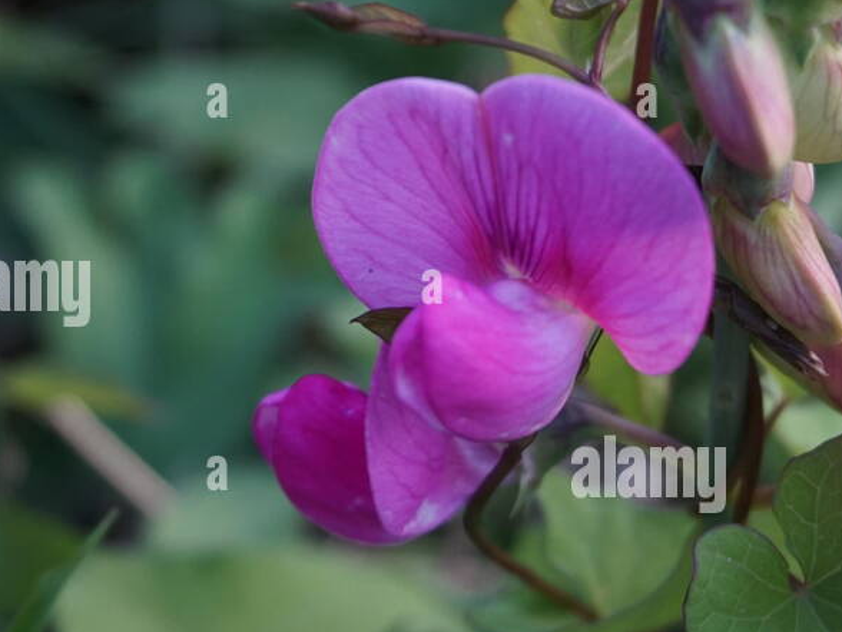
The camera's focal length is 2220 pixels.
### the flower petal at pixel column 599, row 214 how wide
My estimate is 0.019 m.

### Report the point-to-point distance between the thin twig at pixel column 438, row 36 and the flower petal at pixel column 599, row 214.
Roughly 0.015 m.

